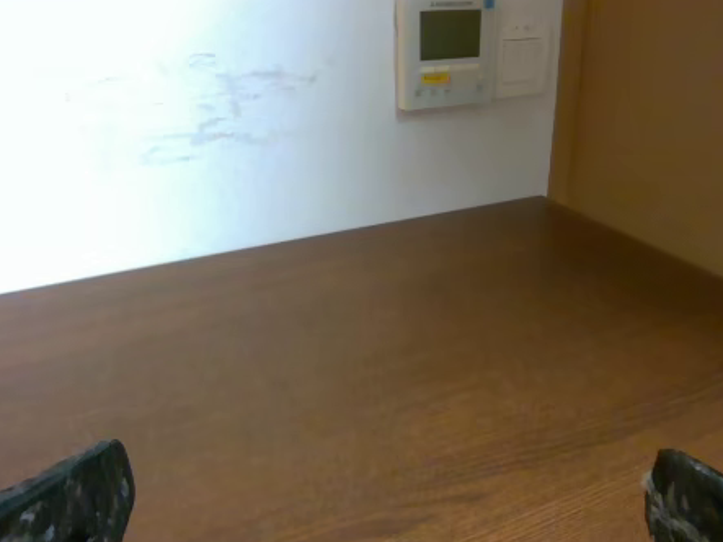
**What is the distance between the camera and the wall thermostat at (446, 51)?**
About 62.7 cm from the camera.

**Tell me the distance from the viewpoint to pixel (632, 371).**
39.8 cm from the camera.

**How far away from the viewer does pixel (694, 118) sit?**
I'd estimate 54.0 cm.

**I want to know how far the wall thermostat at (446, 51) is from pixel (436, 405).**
Roughly 43.9 cm in a straight line.

